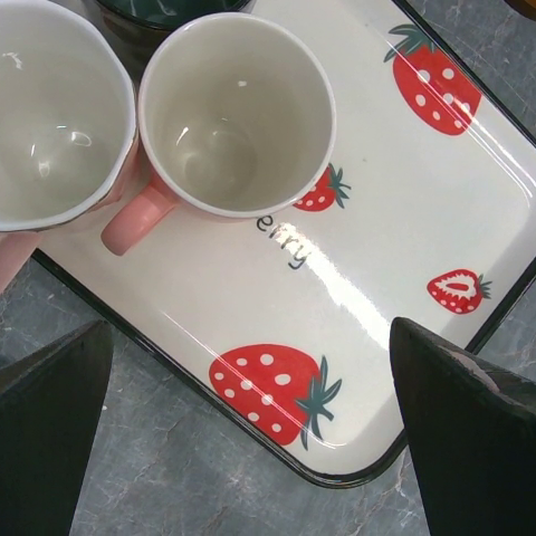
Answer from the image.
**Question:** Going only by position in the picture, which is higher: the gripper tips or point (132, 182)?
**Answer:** In the picture, point (132, 182) appears higher than the gripper tips.

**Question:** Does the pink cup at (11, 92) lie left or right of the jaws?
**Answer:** Left, no doubt.

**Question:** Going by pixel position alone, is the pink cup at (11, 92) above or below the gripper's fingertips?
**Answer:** In the 2D image, the pink cup at (11, 92) is above the gripper's fingertips.

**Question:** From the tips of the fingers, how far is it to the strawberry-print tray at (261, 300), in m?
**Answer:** I'd put it at 0.153m.

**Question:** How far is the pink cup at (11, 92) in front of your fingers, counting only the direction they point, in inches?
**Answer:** Around 4.5in forward.

